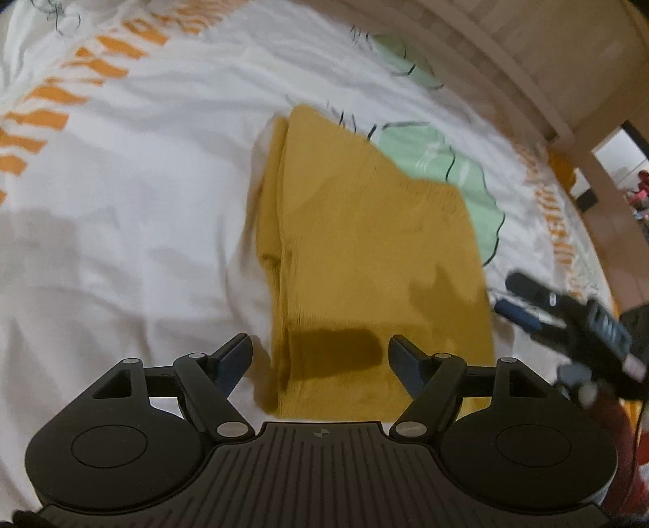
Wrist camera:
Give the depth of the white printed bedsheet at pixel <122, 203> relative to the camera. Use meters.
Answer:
Close to 0.142 meters.
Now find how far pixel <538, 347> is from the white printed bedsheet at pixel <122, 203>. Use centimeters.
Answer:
Best guess: 41.2 centimeters.
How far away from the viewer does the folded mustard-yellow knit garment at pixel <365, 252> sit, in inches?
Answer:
That's 7.8 inches.
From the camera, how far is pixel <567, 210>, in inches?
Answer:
Depth: 27.1 inches.
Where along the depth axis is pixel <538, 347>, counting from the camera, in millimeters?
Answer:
Maybe 277 millimeters.
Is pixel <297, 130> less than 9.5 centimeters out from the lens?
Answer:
No.
